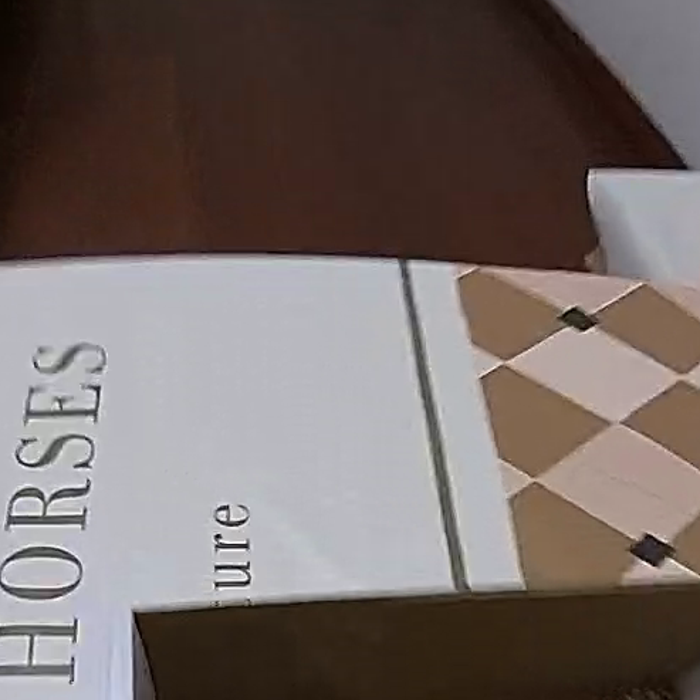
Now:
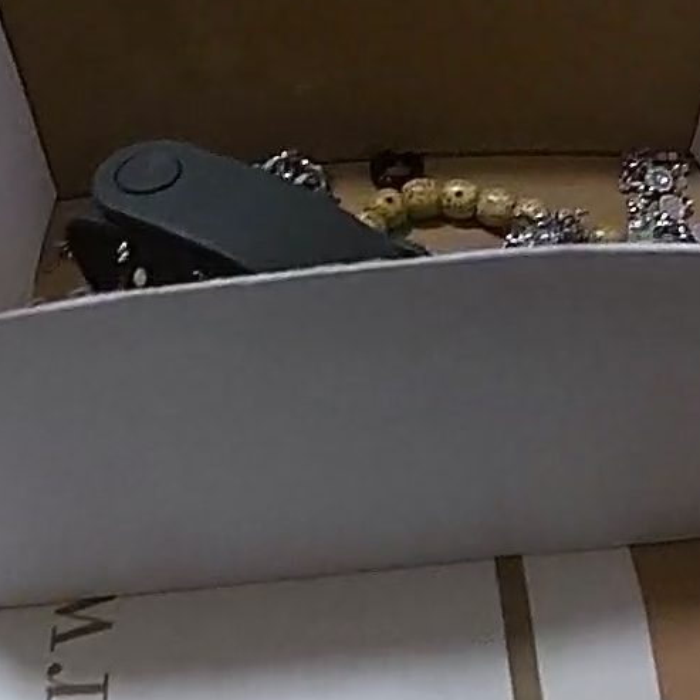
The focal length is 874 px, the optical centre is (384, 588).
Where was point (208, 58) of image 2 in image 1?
[319, 669]
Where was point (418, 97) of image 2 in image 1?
[479, 683]
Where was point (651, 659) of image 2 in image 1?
out of view
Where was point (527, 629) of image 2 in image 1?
out of view
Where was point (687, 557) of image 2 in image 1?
out of view
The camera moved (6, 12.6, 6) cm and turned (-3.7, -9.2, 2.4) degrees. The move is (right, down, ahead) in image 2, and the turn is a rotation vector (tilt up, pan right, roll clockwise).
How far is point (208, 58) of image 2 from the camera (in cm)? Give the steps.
Same point in image 1: (319, 669)
Lens distortion: too large to triangulate
Depth by eye ~ 16.8 cm
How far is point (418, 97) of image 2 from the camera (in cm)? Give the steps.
Same point in image 1: (479, 683)
Lens distortion: too large to triangulate
Depth by eye ~ 18.4 cm
